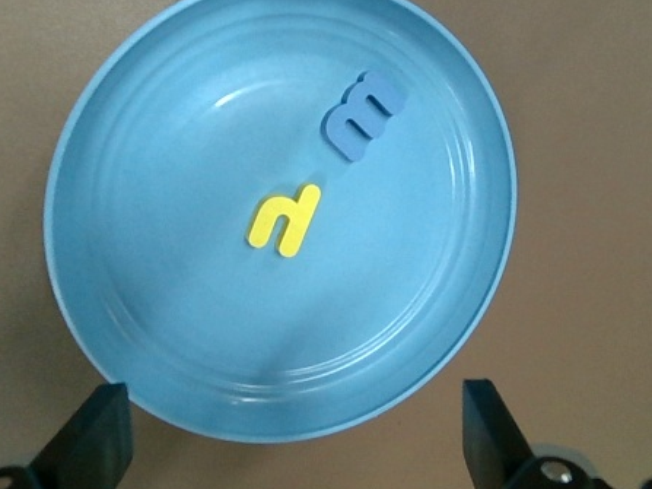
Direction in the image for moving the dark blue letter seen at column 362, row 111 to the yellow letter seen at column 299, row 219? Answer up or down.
down

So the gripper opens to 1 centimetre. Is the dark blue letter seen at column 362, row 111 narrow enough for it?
no

